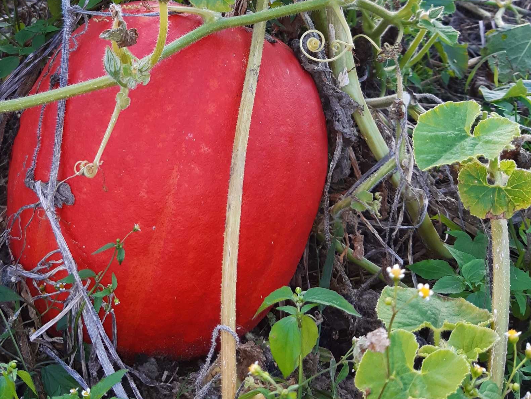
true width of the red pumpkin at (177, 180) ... 30.0 centimetres
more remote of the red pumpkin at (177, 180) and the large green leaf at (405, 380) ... the red pumpkin
